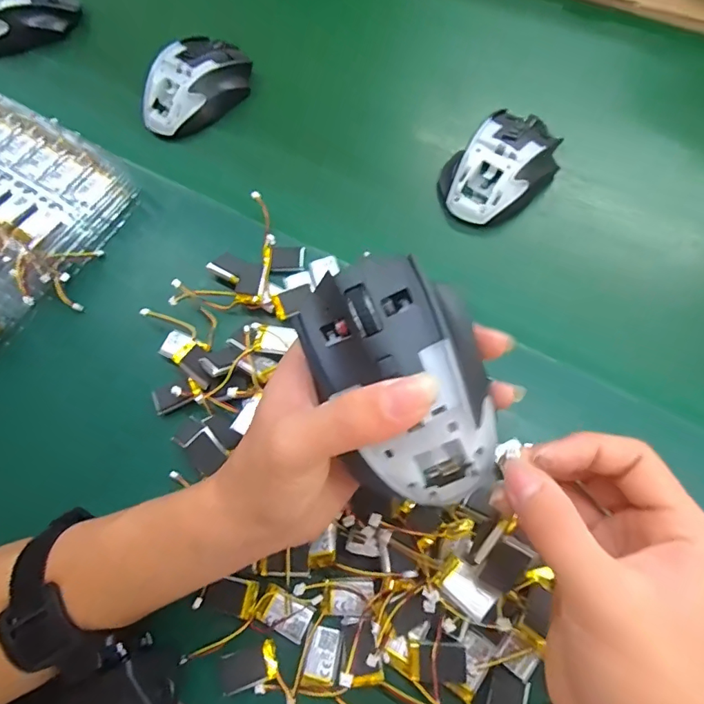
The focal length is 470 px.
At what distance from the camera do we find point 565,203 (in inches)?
32.32

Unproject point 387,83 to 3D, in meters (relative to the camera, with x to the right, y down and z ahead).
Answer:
(0.050, -0.381, 0.673)

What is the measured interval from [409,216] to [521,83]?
0.793 feet

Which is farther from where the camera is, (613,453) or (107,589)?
(107,589)

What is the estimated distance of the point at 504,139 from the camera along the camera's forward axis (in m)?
0.378

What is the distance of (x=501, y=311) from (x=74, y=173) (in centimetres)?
74.4

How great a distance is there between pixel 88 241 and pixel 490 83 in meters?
0.597

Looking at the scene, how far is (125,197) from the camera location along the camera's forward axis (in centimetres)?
39.6

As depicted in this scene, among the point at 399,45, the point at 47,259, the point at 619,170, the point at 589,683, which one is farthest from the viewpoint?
the point at 619,170

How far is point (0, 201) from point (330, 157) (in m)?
0.442

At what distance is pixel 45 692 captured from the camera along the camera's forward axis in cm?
99.0

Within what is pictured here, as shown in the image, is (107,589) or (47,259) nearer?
(107,589)

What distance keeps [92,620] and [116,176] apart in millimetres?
322

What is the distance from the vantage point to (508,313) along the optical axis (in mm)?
913

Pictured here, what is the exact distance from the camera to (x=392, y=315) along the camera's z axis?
0.193 metres

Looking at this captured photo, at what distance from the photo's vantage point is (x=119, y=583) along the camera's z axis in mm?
225

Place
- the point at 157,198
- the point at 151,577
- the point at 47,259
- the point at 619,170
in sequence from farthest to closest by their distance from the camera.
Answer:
the point at 619,170 → the point at 157,198 → the point at 47,259 → the point at 151,577

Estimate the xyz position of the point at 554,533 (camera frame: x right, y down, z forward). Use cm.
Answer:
(7.8, 7.0, 18.2)

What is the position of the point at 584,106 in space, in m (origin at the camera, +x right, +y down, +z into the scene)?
(0.343, -0.361, 0.698)

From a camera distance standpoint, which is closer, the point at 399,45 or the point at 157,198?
the point at 157,198

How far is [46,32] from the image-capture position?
1.702 ft

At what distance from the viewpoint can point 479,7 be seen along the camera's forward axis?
2.015 ft

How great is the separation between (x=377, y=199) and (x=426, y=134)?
0.403ft
